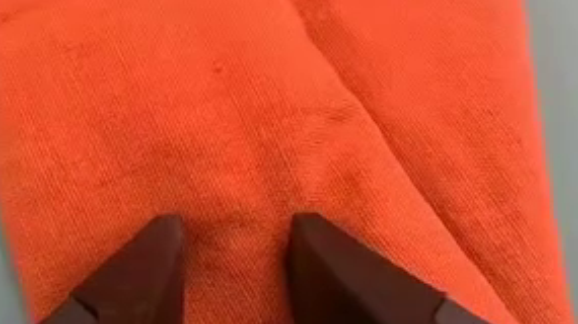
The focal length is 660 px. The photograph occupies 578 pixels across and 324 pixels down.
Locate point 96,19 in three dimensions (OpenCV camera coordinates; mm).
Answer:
(-37, -28, 123)

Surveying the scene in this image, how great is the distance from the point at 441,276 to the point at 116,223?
0.05 metres

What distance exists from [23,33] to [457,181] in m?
0.09

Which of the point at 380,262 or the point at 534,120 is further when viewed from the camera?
the point at 534,120

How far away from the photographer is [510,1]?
0.14 m

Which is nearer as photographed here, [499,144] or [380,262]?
[380,262]

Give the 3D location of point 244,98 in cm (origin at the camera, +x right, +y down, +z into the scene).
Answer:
(-0.8, -1.2, 12.0)

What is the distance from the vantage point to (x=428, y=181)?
0.403 feet

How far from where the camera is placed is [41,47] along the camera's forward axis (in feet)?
0.39

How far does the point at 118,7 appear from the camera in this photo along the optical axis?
4.89 inches

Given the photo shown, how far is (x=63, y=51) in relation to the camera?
0.391ft

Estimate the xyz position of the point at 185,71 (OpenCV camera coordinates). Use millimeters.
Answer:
(-19, -17, 120)

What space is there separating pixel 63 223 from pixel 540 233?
82 mm

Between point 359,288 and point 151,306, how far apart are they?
0.96 inches

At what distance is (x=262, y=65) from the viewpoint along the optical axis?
0.12m

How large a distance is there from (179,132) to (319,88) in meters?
0.03

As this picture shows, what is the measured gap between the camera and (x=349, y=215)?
116 mm

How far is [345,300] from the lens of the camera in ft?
0.26

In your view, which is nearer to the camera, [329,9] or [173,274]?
[173,274]

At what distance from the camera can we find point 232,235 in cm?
11.1
